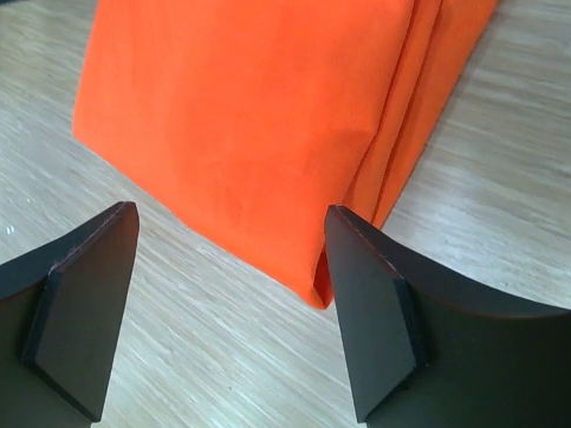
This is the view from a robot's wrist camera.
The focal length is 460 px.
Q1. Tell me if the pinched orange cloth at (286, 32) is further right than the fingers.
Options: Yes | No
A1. Yes

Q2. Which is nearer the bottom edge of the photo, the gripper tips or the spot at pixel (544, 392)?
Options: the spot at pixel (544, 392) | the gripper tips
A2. the spot at pixel (544, 392)

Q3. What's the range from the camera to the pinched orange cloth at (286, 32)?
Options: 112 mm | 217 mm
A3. 217 mm

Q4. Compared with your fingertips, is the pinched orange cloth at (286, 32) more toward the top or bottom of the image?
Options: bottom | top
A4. top

